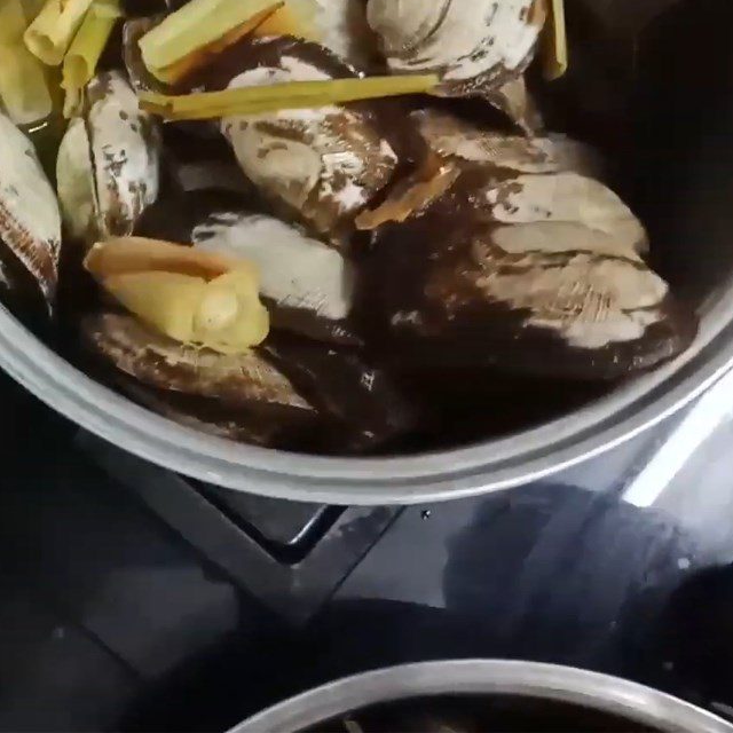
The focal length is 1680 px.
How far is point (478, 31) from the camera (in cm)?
41.1
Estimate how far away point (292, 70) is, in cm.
41.0
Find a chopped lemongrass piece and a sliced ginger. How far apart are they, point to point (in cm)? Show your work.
Chopped lemongrass piece: pixel (283, 95), depth ≈ 40.5 cm
Sliced ginger: pixel (183, 292), depth ≈ 39.7 cm
Offset in the image plane ≈ 5.3 cm
Depth offset = 40.5 − 39.7 = 0.8 cm
Total distance = √(offset in the image plane² + depth offset²) = √(5.3² + 0.8²) = 5.4 cm
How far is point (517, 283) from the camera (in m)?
0.398
